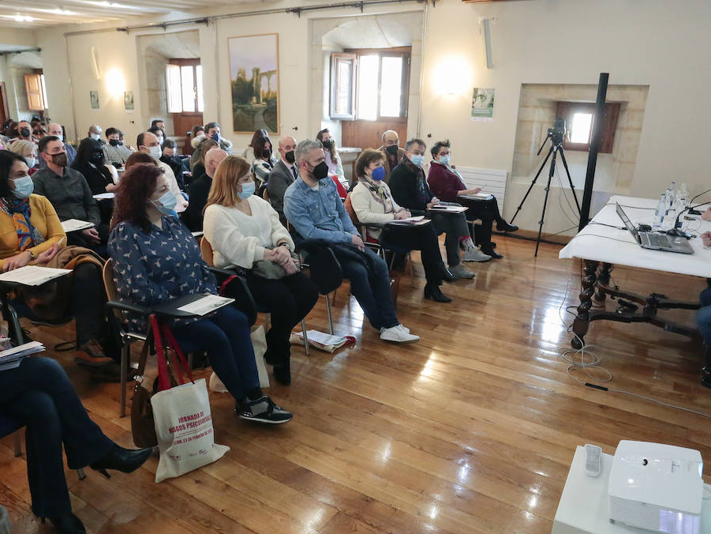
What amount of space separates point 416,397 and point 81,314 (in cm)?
189

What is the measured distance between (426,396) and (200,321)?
1.31m

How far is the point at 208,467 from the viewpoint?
2.27 meters

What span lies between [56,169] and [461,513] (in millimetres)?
3409

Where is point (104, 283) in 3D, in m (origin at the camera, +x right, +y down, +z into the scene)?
(-1.25, 0.09, 2.58)

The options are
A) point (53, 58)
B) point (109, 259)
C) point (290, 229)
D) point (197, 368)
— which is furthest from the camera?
point (53, 58)

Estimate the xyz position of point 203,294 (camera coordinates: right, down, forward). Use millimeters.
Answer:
(-736, 135, 2531)

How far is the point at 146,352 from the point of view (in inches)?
86.8

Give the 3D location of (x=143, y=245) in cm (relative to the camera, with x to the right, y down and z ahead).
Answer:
(-99, -10, 243)

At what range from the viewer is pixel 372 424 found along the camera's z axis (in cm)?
263

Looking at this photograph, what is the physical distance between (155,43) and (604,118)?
8.33 m

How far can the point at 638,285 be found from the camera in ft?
16.5

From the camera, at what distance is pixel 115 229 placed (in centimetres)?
243

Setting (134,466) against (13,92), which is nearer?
(134,466)

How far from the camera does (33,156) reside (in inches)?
165

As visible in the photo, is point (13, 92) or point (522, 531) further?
point (13, 92)

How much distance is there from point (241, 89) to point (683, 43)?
6.46m

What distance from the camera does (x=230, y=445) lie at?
2.43 meters

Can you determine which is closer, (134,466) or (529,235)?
(134,466)

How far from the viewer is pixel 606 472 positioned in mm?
1541

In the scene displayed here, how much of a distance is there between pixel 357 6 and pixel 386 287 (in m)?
5.48

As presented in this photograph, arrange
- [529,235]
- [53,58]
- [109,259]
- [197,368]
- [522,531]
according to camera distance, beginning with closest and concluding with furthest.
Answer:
1. [522,531]
2. [109,259]
3. [197,368]
4. [529,235]
5. [53,58]

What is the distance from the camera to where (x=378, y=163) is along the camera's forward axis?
434 centimetres
